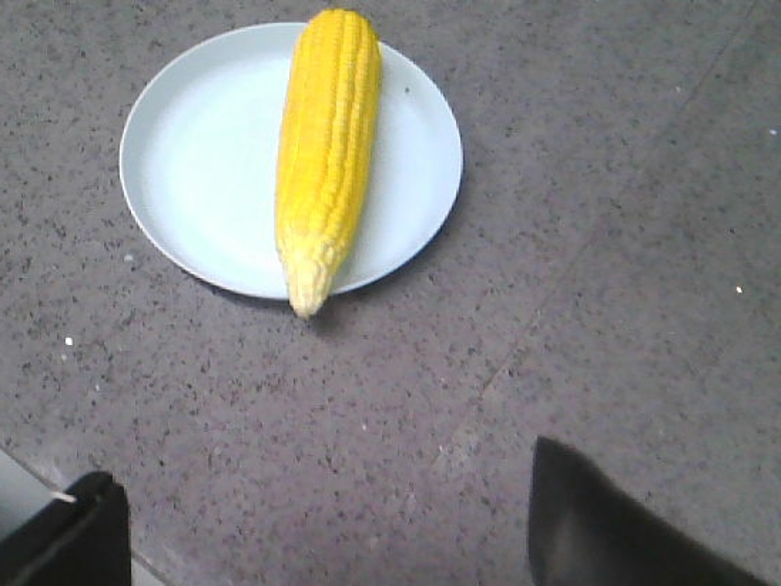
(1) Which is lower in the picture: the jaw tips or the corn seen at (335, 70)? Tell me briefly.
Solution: The jaw tips are lower in the picture.
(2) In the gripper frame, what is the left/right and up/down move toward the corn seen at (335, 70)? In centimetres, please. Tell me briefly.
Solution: Shift 0.3 cm right and 6.7 cm up.
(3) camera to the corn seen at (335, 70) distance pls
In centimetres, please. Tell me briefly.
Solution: Approximately 36.2 cm.
